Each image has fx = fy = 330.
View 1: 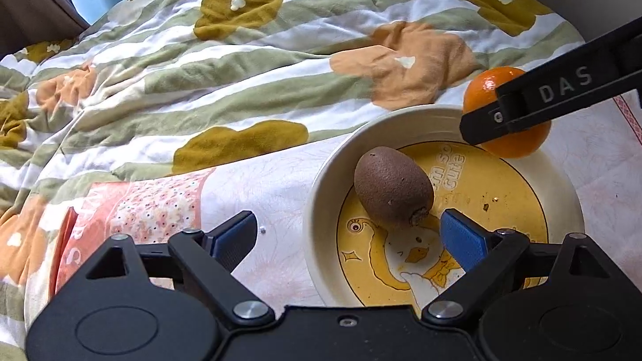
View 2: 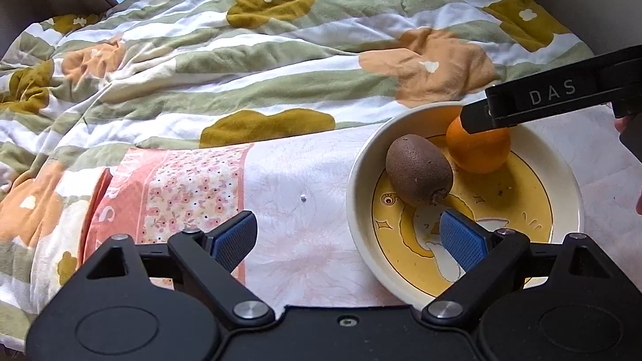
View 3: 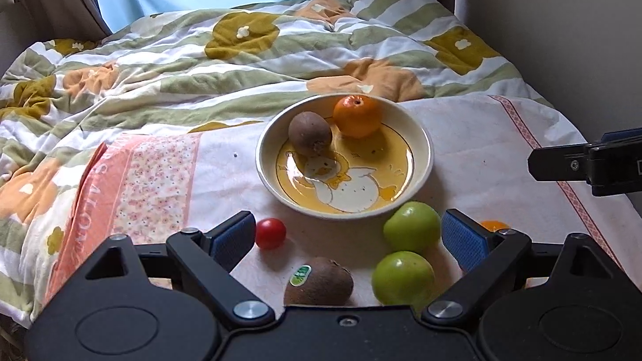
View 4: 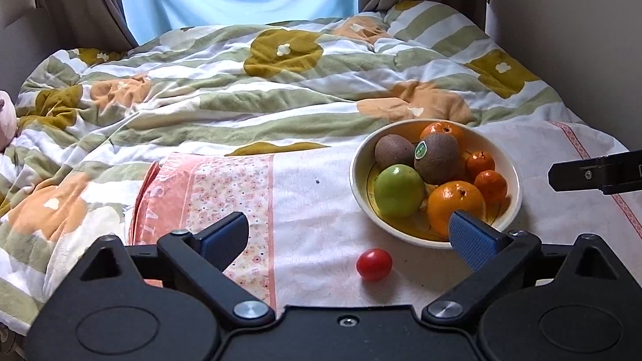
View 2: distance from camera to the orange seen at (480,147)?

About 25.9cm from the camera.

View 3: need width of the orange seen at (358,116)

Probably around 6.2cm.

